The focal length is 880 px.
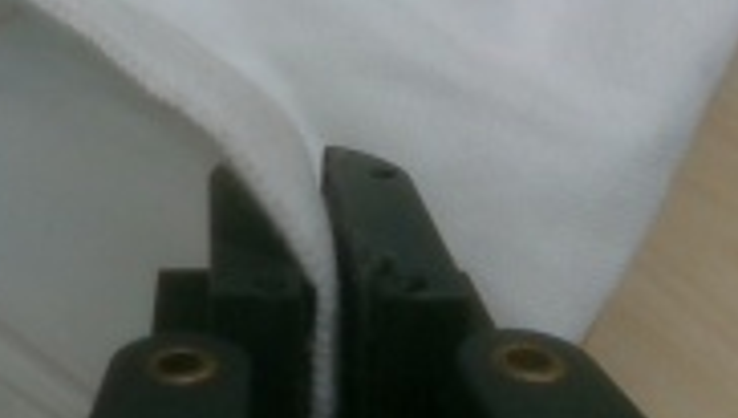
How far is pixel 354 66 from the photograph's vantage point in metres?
0.162

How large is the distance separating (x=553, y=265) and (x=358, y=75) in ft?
0.155

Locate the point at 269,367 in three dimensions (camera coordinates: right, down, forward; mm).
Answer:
(-9, 14, 79)

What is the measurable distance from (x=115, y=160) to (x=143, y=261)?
0.019 m

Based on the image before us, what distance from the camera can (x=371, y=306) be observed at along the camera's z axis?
0.079m

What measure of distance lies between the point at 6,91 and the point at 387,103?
0.068 metres

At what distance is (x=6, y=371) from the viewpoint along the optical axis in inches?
4.94

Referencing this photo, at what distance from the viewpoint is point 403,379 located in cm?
8.0

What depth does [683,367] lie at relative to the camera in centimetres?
19.7

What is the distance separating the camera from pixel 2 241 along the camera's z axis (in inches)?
5.32

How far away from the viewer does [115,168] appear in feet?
0.475

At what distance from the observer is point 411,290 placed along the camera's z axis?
8.1 centimetres

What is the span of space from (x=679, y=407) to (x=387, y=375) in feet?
0.426

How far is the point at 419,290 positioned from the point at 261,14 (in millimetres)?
94

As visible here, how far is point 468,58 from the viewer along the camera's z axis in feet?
0.555

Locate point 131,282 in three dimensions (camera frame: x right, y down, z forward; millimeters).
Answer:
(-38, 12, 137)

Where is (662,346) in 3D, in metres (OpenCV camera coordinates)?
(0.060, 0.028, 0.198)
